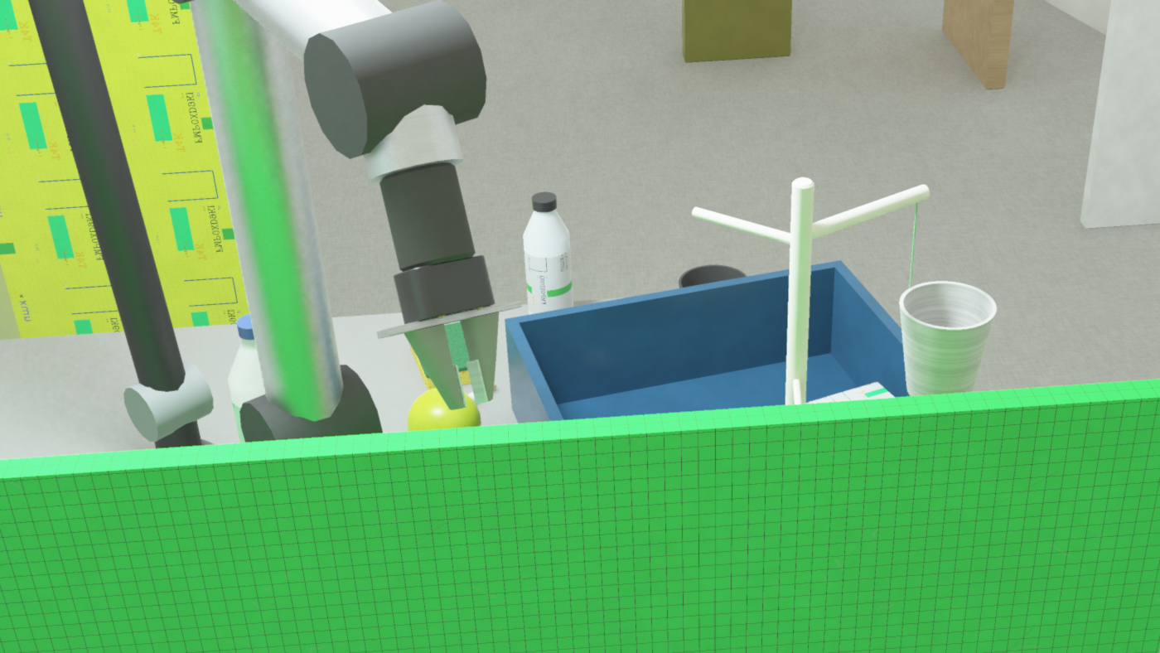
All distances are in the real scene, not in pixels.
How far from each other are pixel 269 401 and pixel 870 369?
680 mm

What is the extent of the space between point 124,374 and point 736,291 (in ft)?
2.446

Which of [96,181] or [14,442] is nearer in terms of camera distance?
[96,181]

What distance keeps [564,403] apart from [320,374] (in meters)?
0.429

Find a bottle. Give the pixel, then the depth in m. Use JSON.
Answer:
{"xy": [547, 257], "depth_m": 1.842}

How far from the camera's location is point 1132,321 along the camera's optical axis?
3.440 metres

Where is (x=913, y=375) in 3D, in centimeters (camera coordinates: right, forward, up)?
(29.1, 132.8, -4.3)

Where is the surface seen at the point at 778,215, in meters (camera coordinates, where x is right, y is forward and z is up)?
(0.517, 3.964, 0.290)

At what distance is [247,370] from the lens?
60.12 inches

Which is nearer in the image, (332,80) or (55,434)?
(332,80)

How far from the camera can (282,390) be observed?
137.7 centimetres

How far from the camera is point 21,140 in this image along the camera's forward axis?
9.354 ft

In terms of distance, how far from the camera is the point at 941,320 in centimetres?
135.5

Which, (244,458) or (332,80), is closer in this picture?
(244,458)

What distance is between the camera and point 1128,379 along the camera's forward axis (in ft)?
10.645

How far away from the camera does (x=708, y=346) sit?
175.9 centimetres

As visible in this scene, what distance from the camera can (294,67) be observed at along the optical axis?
5019mm

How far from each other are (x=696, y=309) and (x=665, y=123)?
111.61 inches
